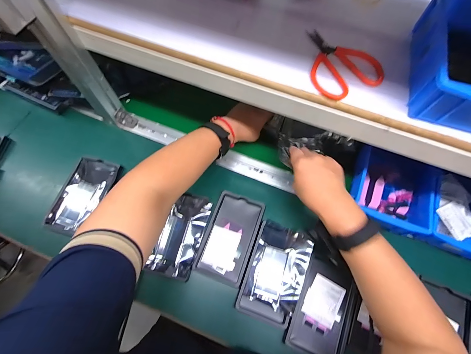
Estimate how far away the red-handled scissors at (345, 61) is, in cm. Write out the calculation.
Opposite edges: (307, 34), (383, 69)
Physical span across the view ≈ 11.6 cm
Apparent span = √((383 - 307)² + (69 - 34)²) = 84 px
Focal length ≈ 240 px
Distance = focal length × physical span / apparent span = 240 × 11.6 / 84 = 33.1 cm
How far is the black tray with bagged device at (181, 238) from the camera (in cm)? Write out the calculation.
Opposite edges: (193, 195), (165, 276)
Physical span across the view ≈ 16.0 cm
Apparent span = √((193 - 165)² + (276 - 195)²) = 86 px
Distance = focal length × physical span / apparent span = 240 × 16.0 / 86 = 44.7 cm
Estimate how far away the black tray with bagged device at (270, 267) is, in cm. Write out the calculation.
Opposite edges: (292, 229), (262, 318)
Physical span across the view ≈ 16.6 cm
Apparent span = √((292 - 262)² + (318 - 229)²) = 94 px
Distance = focal length × physical span / apparent span = 240 × 16.6 / 94 = 42.4 cm
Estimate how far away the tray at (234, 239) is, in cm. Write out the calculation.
Opposite edges: (243, 196), (215, 279)
Physical span across the view ≈ 16.7 cm
Apparent span = √((243 - 215)² + (279 - 196)²) = 88 px
Distance = focal length × physical span / apparent span = 240 × 16.7 / 88 = 45.5 cm
